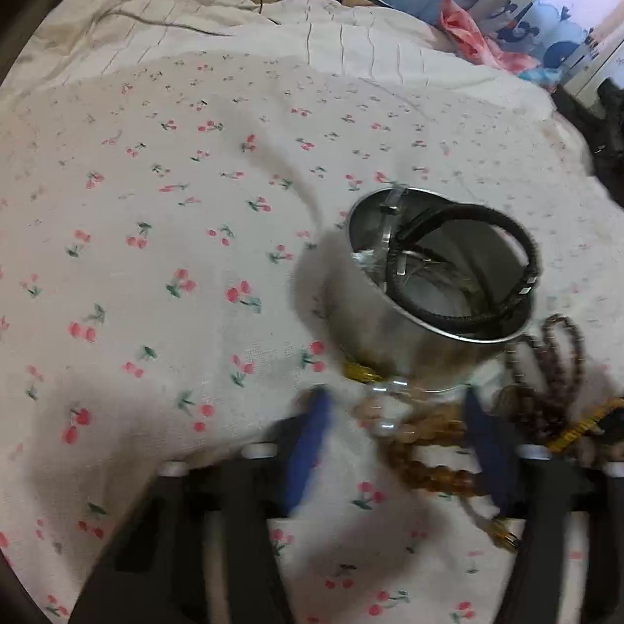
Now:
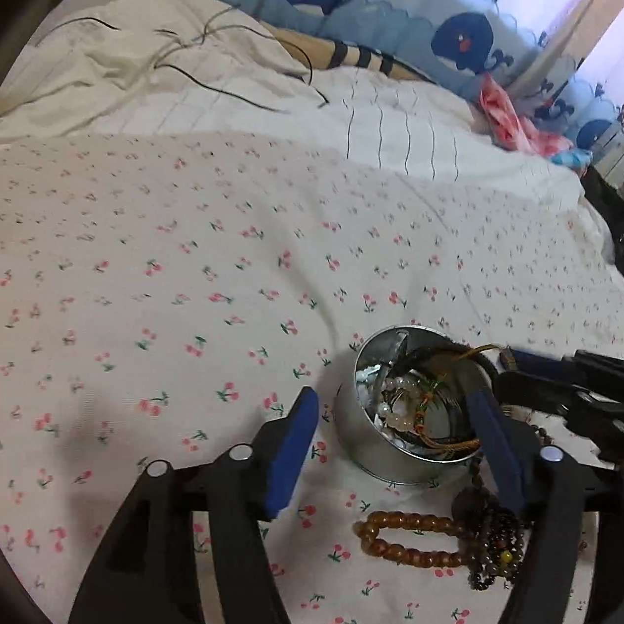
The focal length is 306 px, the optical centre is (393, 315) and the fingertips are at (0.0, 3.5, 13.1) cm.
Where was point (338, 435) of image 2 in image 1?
[336, 332]
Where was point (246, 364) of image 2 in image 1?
[205, 247]
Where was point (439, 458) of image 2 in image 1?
[473, 337]
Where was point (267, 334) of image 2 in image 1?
[232, 215]
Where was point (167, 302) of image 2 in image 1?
[109, 204]
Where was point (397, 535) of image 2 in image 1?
[436, 455]
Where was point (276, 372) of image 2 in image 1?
[246, 255]
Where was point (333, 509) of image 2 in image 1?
[348, 433]
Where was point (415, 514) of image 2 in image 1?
[453, 424]
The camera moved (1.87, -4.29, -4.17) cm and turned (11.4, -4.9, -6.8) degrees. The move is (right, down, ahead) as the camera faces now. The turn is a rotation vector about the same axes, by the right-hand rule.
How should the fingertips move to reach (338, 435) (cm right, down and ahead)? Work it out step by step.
Same point in image 1: (336, 332)
Lens distortion: too large to triangulate
Depth by eye ≈ 18.2 cm
Right of the camera ≈ -3.5 cm
Down from the camera ≈ 7.6 cm
Offset = (right, down, depth) - fingertips = (-3.5, 7.6, 18.2) - (0.0, 3.5, 13.1) = (-3.5, 4.1, 5.1) cm
Between the fingers? no
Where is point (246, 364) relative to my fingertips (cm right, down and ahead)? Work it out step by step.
Same point in image 1: (205, 247)
Lens distortion: too large to triangulate
Depth by eye ≈ 16.0 cm
Right of the camera ≈ -8.4 cm
Down from the camera ≈ 2.8 cm
Offset = (right, down, depth) - fingertips = (-8.4, 2.8, 16.0) - (0.0, 3.5, 13.1) = (-8.4, -0.7, 2.9) cm
Between the fingers? no
